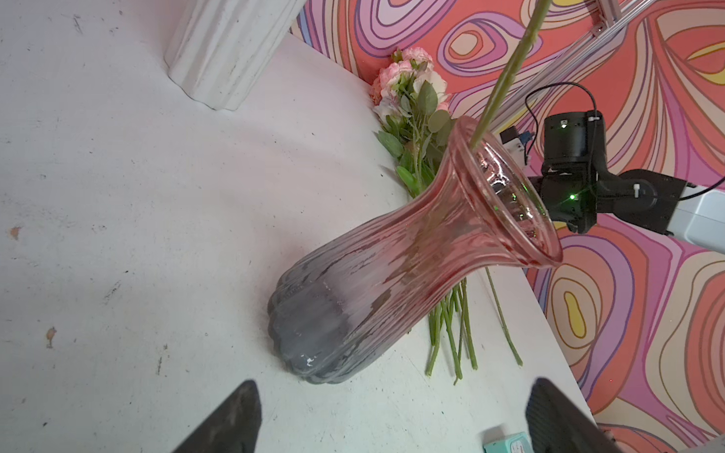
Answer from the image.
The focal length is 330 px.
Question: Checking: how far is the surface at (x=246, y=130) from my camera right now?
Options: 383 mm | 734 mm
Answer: 383 mm

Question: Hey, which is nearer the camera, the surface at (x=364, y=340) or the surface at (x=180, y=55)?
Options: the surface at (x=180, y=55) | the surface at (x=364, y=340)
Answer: the surface at (x=364, y=340)

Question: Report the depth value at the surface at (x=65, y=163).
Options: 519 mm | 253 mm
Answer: 253 mm

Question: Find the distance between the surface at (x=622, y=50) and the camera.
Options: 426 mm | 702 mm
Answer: 702 mm

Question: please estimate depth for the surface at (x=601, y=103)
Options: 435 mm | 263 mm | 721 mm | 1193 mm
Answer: 721 mm

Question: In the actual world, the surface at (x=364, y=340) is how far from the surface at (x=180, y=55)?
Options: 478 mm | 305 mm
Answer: 305 mm

